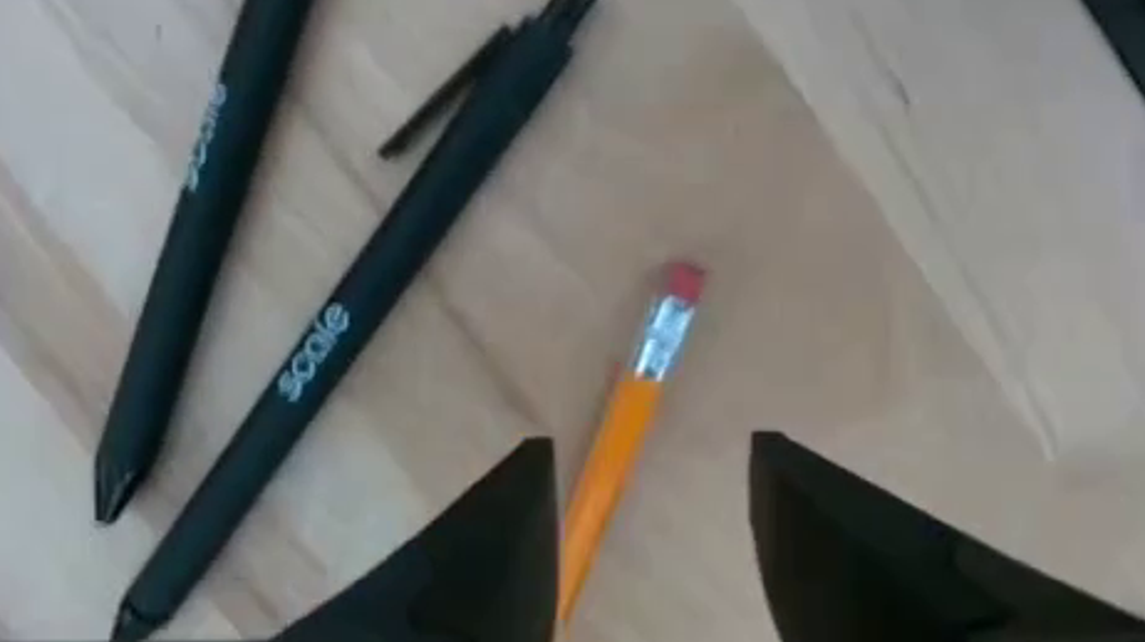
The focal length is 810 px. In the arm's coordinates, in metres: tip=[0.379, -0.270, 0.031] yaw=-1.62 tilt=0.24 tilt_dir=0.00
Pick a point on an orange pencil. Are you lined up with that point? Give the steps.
Orange pencil: pixel (630, 417)
Going straight down, the gripper lands at: (637, 428)
Offset right in the image ≈ -0.001 m
Offset up in the image ≈ 0.002 m
Image right, in the arm's axes = (cos(yaw), sin(yaw)) = (cos(-1.62), sin(-1.62)) = (-0.049, -0.999)
Image up, in the arm's axes = (-sin(yaw), cos(yaw)) = (0.999, -0.049)
Move = offset right × image right + offset up × image up = -0.001 × (-0.049, -0.999) + 0.002 × (0.999, -0.049) = (0.002, 0.001) m
New position = tip + move = (0.379, -0.270) + (0.002, 0.001) = (0.381, -0.269) m
Distance to move = √(0.002² + 0.001²) = 0.002 m
Lined up (within 0.02 m)? 0.002 < 0.02, so yes
